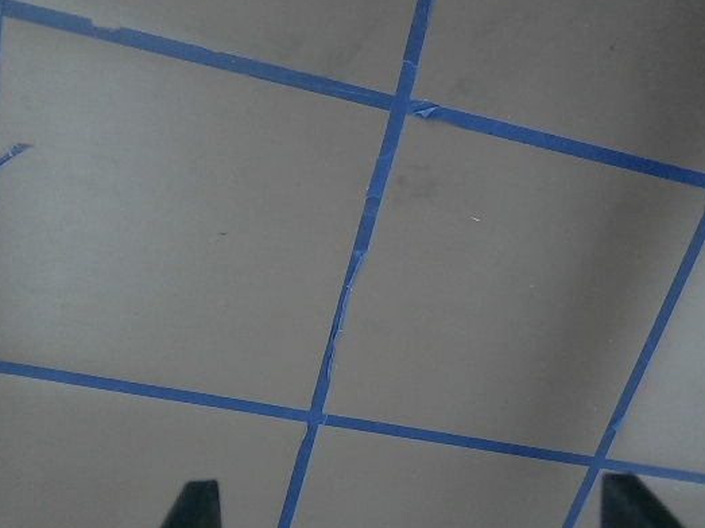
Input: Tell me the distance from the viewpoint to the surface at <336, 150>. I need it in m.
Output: roughly 0.404 m
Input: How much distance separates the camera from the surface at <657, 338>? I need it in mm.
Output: roughly 474 mm
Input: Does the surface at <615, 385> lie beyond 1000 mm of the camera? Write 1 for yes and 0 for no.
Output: 0
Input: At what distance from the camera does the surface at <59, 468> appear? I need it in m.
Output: roughly 0.472 m
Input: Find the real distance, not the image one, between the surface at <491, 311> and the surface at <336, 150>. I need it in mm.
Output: roughly 163 mm
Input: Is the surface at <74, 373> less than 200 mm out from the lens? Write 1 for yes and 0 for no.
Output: 0
